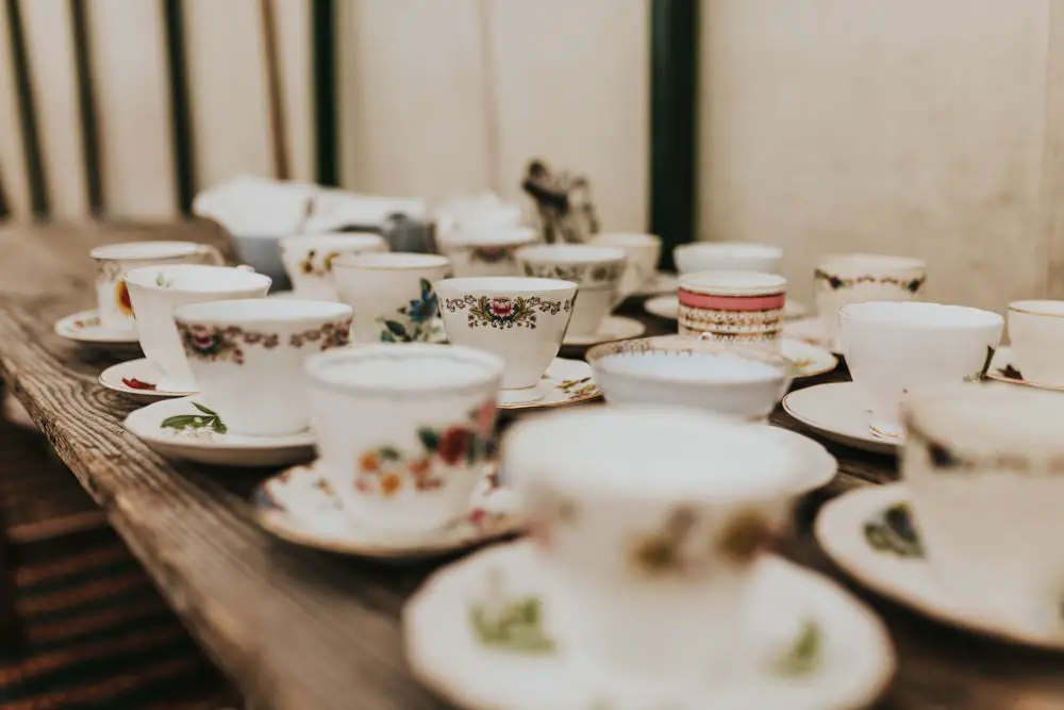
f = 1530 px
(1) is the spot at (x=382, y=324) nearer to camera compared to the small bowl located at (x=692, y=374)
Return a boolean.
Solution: false
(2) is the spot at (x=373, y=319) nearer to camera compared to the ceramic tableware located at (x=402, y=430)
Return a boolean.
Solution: false
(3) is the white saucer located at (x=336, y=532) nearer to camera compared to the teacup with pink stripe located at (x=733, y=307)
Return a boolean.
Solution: true
